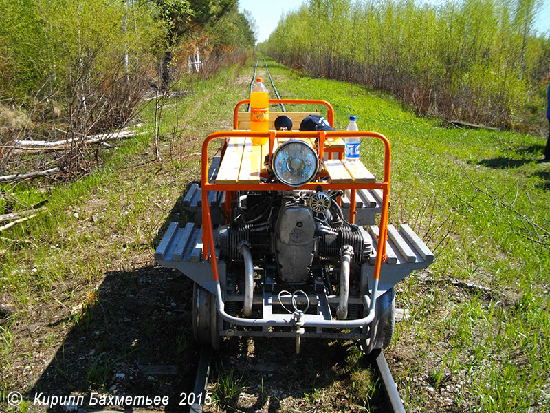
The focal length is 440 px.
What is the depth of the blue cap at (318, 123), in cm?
396.9
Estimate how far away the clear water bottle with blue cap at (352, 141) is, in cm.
362.9
